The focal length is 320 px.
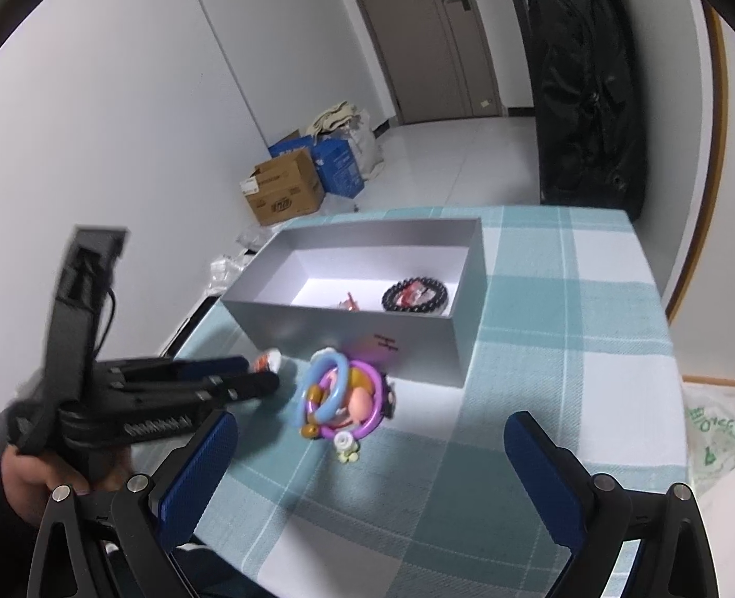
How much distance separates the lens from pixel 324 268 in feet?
1.005

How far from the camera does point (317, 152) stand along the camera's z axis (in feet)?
4.171

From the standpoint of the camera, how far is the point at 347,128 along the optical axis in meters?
1.367

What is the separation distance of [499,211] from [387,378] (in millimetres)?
225

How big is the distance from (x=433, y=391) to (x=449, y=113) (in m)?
2.520

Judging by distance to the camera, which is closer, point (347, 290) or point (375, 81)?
point (347, 290)

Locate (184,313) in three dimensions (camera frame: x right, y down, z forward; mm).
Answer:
(-669, 45, 1039)

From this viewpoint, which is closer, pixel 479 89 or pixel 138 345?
pixel 138 345

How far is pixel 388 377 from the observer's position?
208mm

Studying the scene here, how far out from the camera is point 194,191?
1.023 meters

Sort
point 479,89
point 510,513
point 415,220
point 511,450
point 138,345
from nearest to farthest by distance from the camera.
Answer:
point 511,450
point 510,513
point 415,220
point 138,345
point 479,89

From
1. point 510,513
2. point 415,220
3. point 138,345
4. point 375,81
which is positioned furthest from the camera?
point 375,81

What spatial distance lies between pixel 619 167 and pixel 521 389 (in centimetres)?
36.5

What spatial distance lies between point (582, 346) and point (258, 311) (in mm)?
222

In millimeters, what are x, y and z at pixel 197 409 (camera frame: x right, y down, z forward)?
(-83, 52, 134)

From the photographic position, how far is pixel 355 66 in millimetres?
1869

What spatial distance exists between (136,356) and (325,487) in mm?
1034

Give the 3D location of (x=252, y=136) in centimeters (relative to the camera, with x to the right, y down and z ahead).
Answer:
(-50.4, -71.6, 122.1)

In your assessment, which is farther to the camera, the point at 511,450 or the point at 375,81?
the point at 375,81

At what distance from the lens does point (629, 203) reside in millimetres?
332

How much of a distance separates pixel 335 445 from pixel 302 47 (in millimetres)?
1965

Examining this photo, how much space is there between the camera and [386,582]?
0.368 ft

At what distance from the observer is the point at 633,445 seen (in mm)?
116
